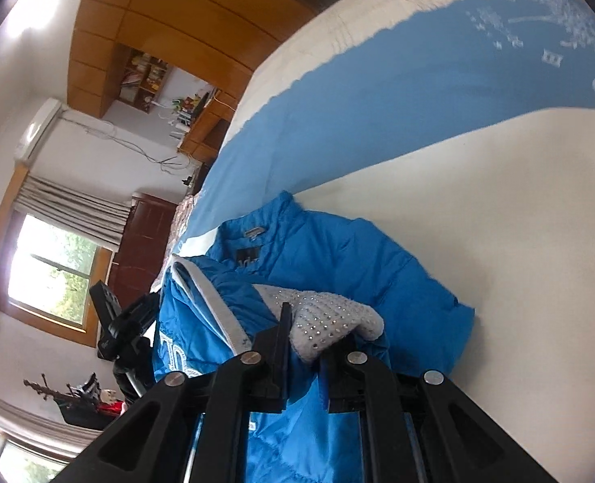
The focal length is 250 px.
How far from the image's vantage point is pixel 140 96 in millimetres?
2135

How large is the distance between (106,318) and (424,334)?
0.40 metres

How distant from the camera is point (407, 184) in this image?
0.605 ft

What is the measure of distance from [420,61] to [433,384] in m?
0.31

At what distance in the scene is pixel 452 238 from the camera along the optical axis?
14.4cm

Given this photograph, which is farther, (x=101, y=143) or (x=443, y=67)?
(x=101, y=143)

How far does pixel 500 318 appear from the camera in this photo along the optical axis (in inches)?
4.07

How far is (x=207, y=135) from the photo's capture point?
233.5cm

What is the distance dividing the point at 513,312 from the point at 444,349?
49 mm

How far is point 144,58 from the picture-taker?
5.504 ft

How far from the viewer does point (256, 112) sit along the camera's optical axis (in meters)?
0.56

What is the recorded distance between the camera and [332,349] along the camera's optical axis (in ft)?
0.28

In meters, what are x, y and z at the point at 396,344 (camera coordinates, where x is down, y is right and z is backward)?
(0.057, 0.055, -0.124)

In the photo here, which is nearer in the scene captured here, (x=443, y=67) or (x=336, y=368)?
(x=336, y=368)

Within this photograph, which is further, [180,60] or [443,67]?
[180,60]

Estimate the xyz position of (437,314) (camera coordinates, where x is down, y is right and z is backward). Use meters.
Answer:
(0.040, 0.076, -0.118)

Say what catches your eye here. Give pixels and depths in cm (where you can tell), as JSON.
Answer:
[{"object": "wall-mounted air conditioner", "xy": [39, 128]}, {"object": "blue padded jacket", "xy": [343, 262], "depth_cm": 19.1}, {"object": "matching studded grey panel", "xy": [331, 319], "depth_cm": 9.8}]

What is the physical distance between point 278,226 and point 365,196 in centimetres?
10.2
